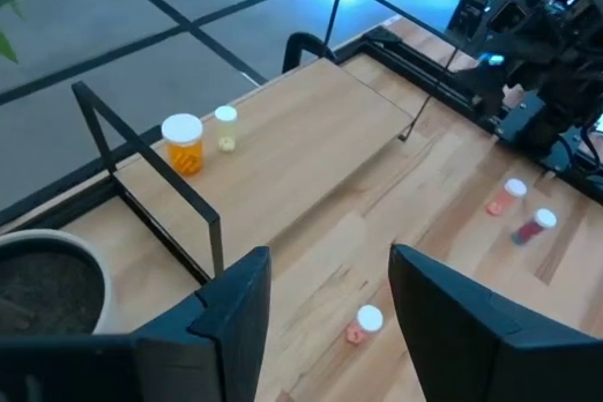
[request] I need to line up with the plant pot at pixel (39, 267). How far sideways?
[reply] My estimate is 22.4 centimeters left.
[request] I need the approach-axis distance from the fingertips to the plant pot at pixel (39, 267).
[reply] The plant pot at pixel (39, 267) is 17.2 centimeters ahead.
